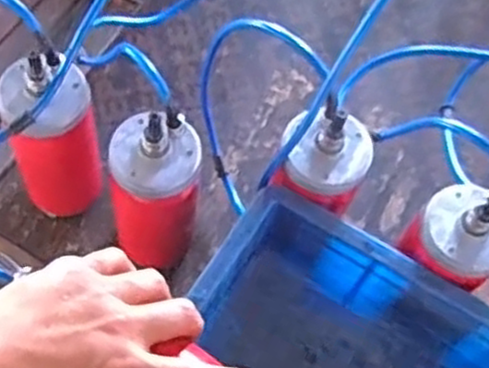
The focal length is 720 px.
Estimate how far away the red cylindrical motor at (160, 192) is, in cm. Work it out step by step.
Endpoints: (165, 110), (165, 274)
True size ≈ 14.6 cm
Size in pixels = 274 - 110 = 164 px
Distance = focal length · true size / size in pixels = 720 · 14.6 / 164 = 64.1 cm
